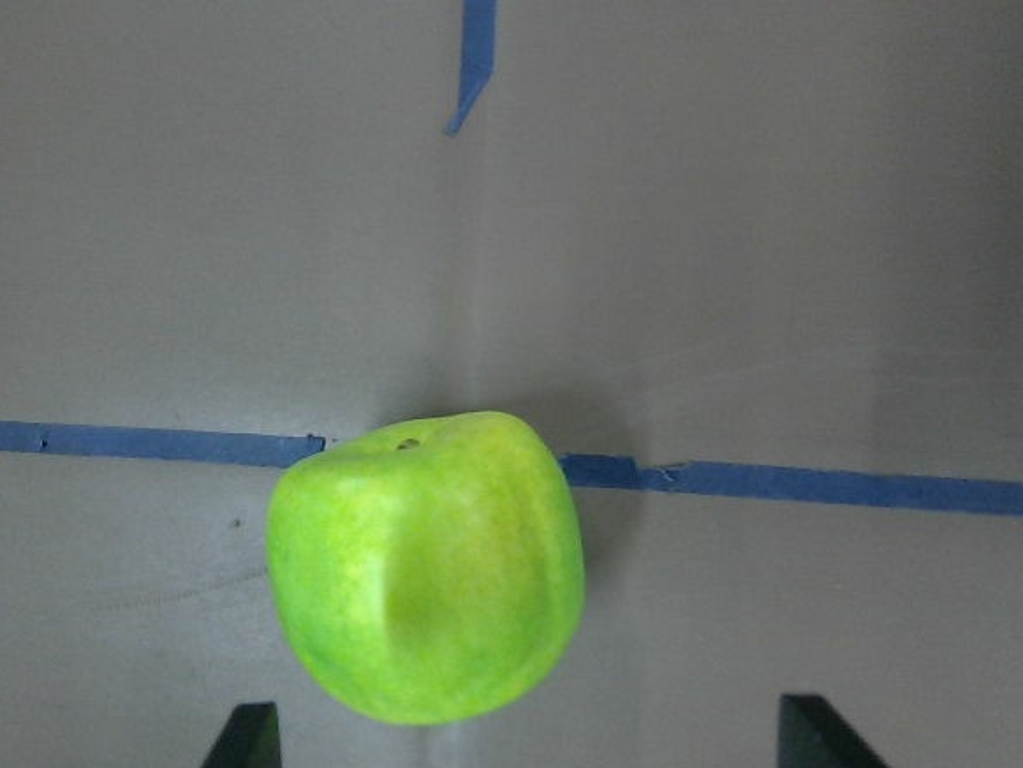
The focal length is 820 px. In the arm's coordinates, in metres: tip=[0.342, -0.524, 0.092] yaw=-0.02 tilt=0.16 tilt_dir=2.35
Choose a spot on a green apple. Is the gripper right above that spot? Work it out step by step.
Green apple: at (426, 571)
Going straight down, the gripper lands at: (530, 668)
Error right in the image ~ -0.022 m
Error up in the image ~ 0.026 m
Image right, in the arm's axes = (cos(yaw), sin(yaw)) = (cos(-0.02), sin(-0.02)) = (1.000, -0.020)
Image up, in the arm's axes = (-sin(yaw), cos(yaw)) = (0.020, 1.000)
Move = error right * image right + error up * image up = -0.022 * (1.000, -0.020) + 0.026 * (0.020, 1.000) = (-0.021, 0.026) m
Target = tip + move = (0.342, -0.524) + (-0.021, 0.026) = (0.321, -0.498) m
Distance to move = sqrt((-0.021)**2 + 0.026**2) = 0.033 m
Lined up (within 0.02 m)? 0.033 >= 0.02, so no
